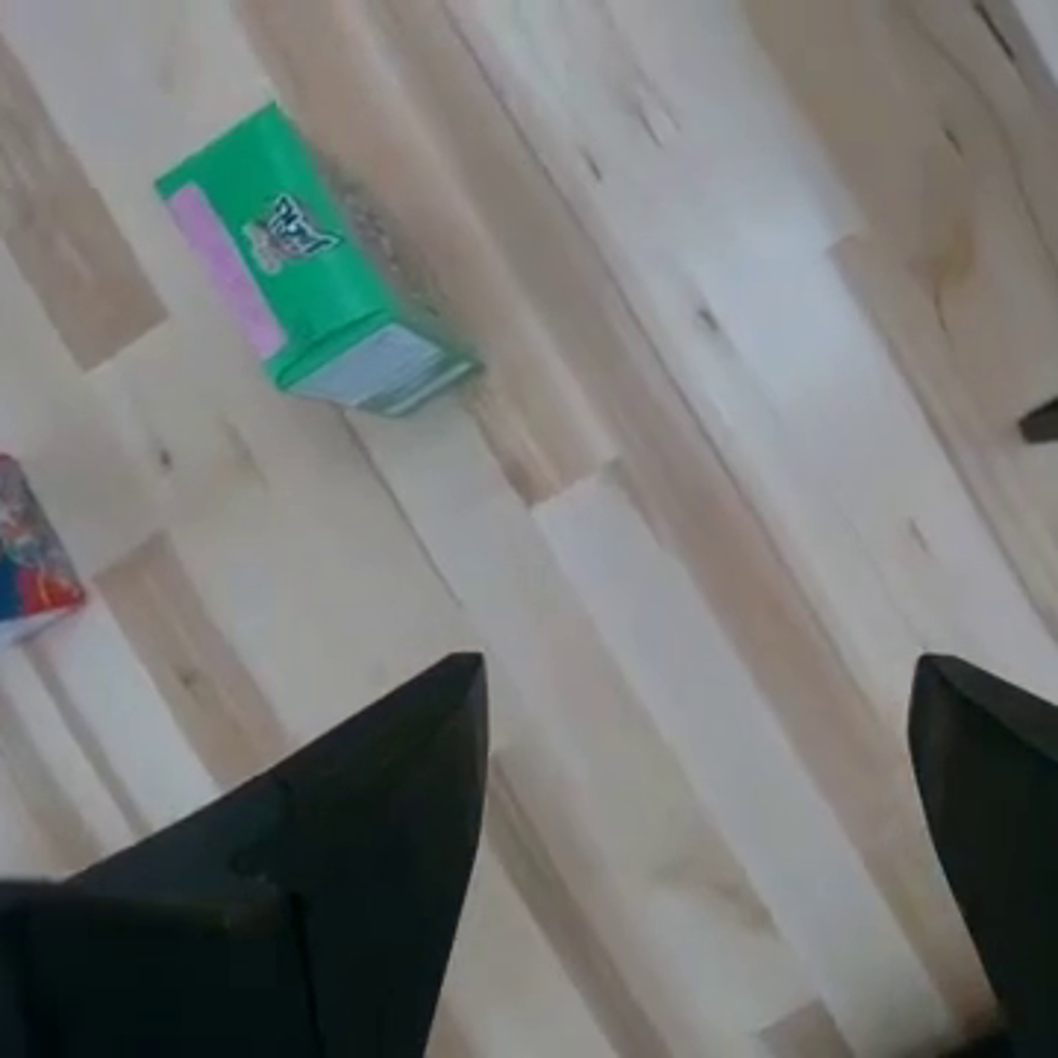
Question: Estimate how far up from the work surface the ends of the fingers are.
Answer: 28.1 cm

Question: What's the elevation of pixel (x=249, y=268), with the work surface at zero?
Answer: 12.4 cm

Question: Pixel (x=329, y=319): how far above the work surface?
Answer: 12.4 cm

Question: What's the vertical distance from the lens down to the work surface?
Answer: 38.9 cm

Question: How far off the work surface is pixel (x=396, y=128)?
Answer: 0.0 cm

